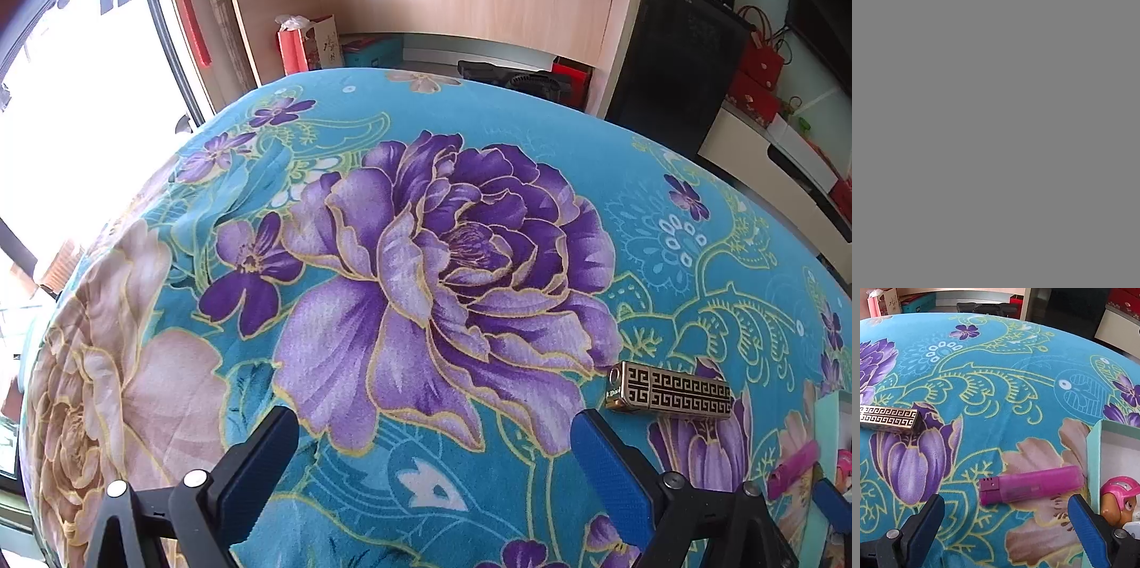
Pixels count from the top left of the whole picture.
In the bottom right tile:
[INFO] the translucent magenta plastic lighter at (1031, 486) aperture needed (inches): 0.8
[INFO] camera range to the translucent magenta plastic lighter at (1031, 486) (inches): 4.9
